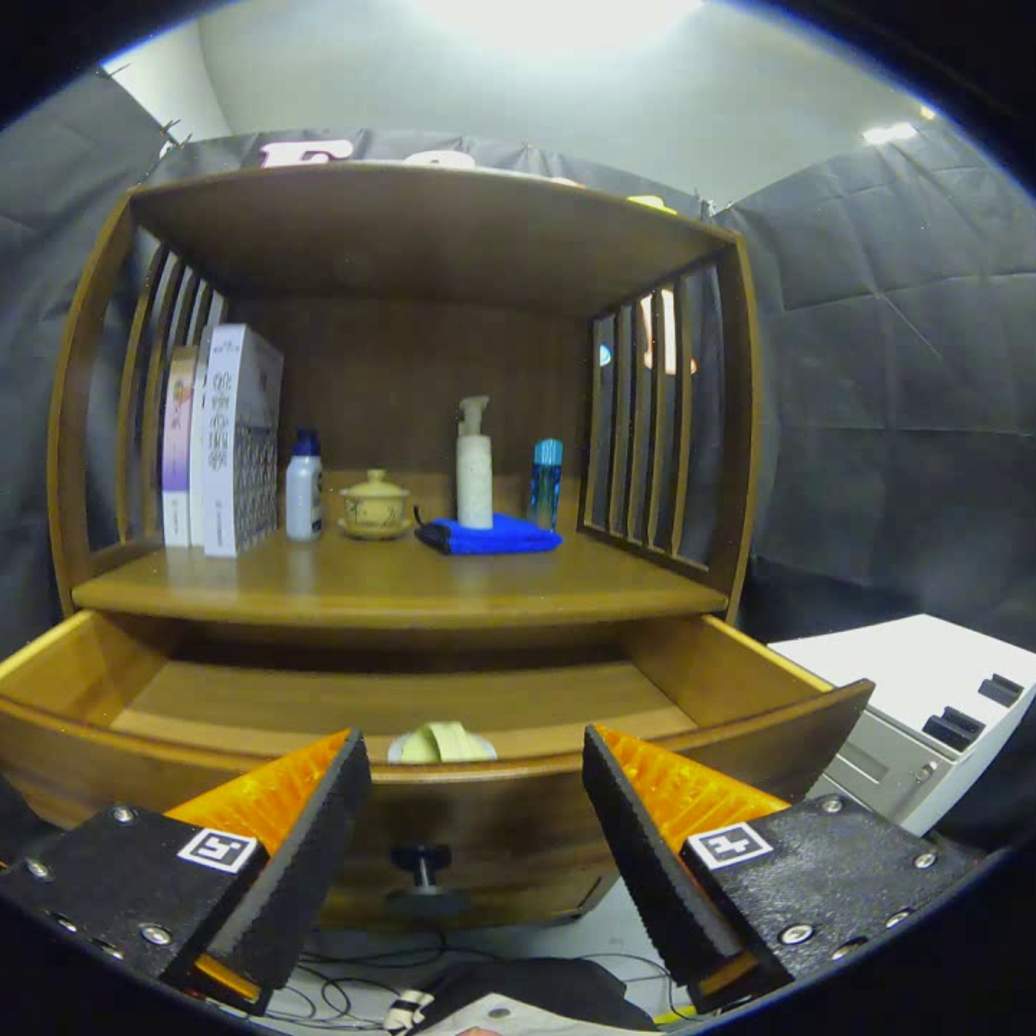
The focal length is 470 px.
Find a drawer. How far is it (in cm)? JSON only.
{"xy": [135, 710], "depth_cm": 30.0}
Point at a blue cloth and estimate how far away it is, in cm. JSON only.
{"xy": [512, 537], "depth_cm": 50.4}
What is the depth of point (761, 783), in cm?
19.5
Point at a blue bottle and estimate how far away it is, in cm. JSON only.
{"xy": [546, 476], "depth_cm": 57.1}
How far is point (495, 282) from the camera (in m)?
0.507
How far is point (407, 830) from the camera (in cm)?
15.6
